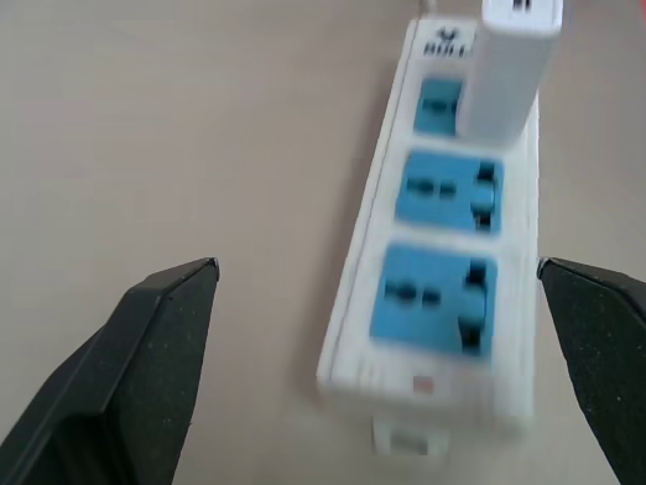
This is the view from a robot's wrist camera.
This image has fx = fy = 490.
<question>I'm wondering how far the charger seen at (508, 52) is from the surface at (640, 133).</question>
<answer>13.2 cm</answer>
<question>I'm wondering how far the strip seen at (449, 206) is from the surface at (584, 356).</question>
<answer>6.7 cm</answer>
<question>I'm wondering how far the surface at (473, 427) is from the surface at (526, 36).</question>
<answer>10.0 cm</answer>
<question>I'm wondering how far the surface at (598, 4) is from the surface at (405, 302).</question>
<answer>25.6 cm</answer>
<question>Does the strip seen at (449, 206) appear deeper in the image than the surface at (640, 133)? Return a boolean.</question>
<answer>false</answer>
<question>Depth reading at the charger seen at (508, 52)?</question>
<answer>13.0 cm</answer>
